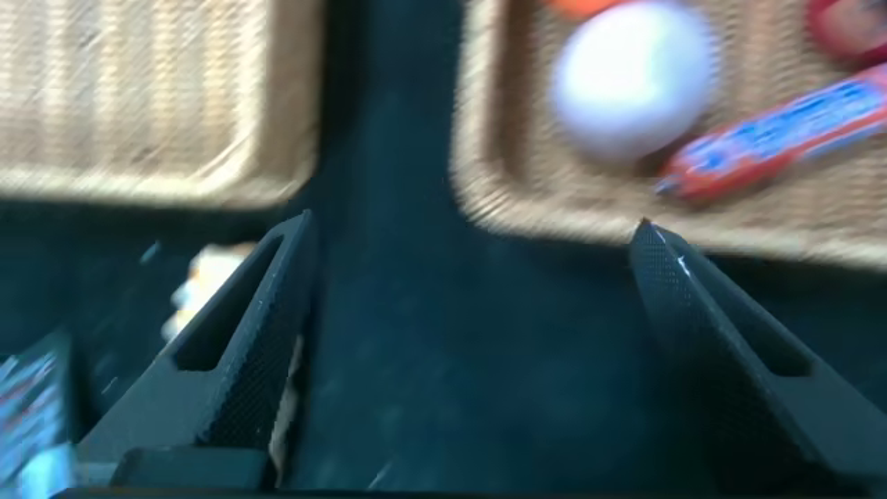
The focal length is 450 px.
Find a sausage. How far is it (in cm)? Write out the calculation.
Location: (743, 154)
Opposite edges: (765, 112), (787, 166)
Apparent size = sqrt((787 - 765)^2 + (166 - 112)^2) = 58 px
True size ≈ 2.5 cm
Distance = focal length * true size / apparent size = 450 * 2.5 / 58 = 19.4 cm
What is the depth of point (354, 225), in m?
0.24
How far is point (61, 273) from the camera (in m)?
0.25
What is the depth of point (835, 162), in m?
0.22
